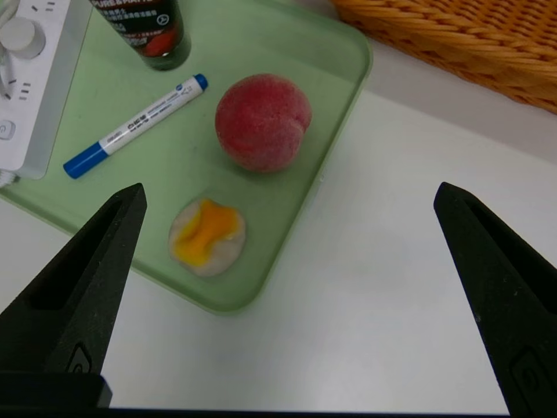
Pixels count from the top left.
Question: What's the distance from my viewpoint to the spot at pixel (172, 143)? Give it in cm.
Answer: 32.9 centimeters, roughly.

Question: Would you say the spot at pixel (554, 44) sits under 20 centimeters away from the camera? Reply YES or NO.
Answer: NO

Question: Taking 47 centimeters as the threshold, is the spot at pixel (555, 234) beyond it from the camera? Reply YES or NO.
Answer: NO

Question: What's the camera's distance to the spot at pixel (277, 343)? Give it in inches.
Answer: It's 11.8 inches away.

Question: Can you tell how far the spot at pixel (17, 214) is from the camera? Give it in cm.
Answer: Approximately 32.6 centimeters.

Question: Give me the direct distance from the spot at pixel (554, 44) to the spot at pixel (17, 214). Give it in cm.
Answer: Close to 48.5 centimeters.

